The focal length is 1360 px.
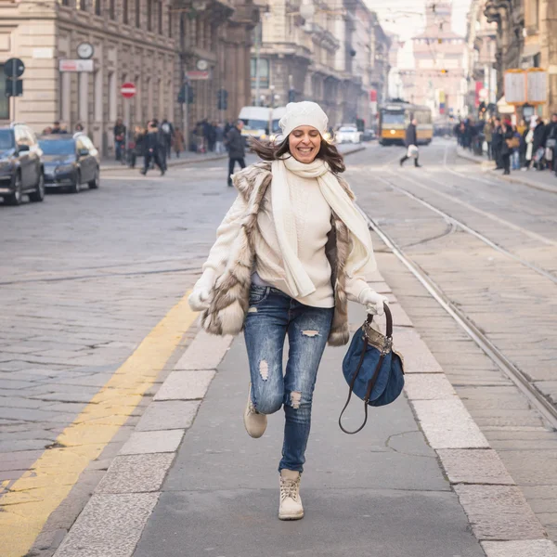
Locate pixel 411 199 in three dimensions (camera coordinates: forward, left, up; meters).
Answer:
(26.83, -2.63, 1.57)

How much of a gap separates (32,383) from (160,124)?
146 ft

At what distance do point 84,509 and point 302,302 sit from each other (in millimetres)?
1063

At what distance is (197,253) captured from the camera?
1487 centimetres

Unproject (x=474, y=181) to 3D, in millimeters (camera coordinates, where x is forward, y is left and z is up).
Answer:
(34625, -5008, 2474)

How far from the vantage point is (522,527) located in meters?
4.52

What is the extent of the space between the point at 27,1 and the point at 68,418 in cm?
3608

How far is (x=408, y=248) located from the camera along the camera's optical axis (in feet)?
52.9

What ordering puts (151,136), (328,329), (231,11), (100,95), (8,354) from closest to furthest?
(328,329), (8,354), (151,136), (100,95), (231,11)

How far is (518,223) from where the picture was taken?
20.1 m

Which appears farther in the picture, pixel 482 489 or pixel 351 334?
pixel 351 334

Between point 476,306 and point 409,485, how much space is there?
568 cm

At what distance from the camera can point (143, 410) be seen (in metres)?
6.74

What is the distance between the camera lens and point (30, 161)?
82.4ft

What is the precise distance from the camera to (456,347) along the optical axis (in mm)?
8633

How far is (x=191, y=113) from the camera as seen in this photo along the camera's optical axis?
6550 centimetres

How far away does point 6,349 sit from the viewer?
8391mm

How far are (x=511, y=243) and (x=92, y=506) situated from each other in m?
12.3

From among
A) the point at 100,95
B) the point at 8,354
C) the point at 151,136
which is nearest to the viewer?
the point at 8,354

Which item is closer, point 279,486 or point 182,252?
point 279,486

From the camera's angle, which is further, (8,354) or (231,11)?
(231,11)

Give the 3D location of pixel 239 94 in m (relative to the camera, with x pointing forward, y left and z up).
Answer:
(76.88, 2.18, 10.43)

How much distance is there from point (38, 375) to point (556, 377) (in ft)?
9.47
